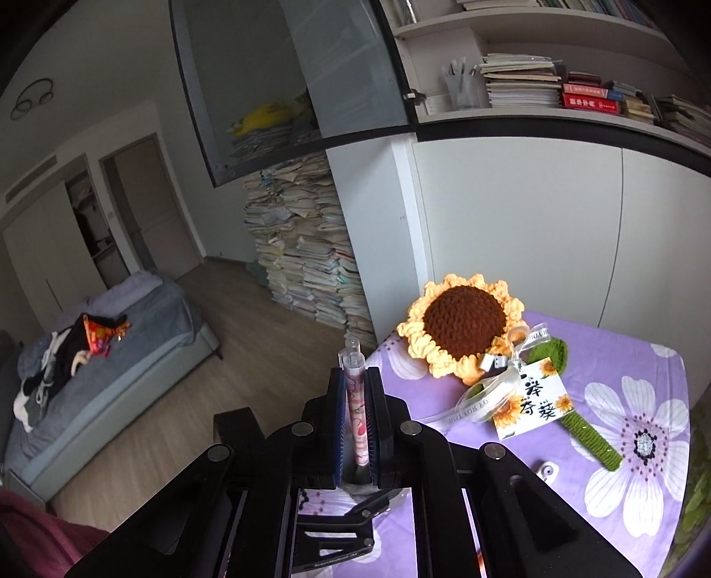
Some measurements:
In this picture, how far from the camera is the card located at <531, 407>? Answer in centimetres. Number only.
27.5

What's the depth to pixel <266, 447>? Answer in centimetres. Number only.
7.0

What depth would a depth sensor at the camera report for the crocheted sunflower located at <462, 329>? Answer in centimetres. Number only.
37.3

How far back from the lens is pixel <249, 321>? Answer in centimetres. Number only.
173.2

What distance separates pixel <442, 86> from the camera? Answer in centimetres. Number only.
52.4

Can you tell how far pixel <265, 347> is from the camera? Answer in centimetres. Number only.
145.7

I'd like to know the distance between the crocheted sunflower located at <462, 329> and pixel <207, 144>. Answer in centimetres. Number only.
46.1

